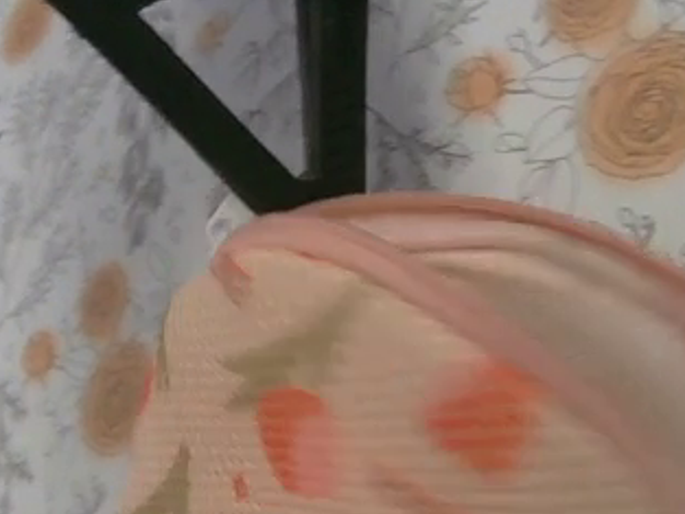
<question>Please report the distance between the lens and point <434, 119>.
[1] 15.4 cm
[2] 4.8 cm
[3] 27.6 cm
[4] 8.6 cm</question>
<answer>3</answer>
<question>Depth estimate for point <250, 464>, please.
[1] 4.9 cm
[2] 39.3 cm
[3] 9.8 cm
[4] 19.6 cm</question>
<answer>4</answer>
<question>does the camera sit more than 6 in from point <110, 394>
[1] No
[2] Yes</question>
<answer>2</answer>
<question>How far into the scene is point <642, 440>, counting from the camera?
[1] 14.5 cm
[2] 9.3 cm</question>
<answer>1</answer>
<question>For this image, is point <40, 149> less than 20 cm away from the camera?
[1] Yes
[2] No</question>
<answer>2</answer>
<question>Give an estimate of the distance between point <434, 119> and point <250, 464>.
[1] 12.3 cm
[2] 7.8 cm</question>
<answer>1</answer>
